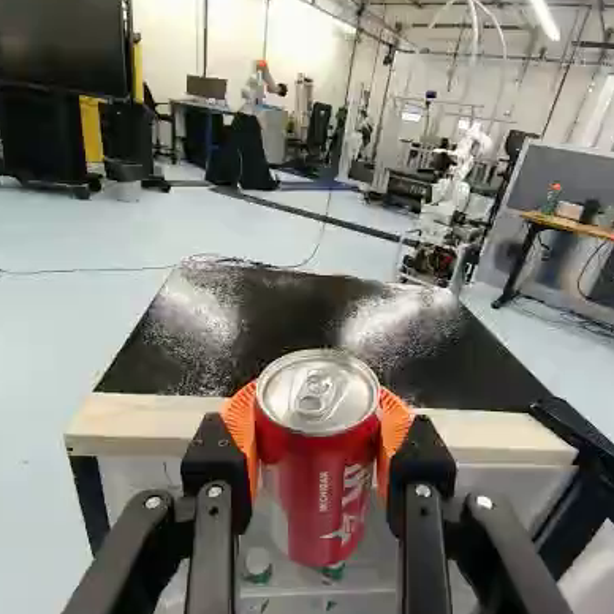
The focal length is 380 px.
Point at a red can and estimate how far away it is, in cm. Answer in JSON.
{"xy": [318, 394], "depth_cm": 17.8}
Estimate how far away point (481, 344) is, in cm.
51.1
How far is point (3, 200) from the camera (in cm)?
342.4
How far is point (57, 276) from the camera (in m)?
2.233
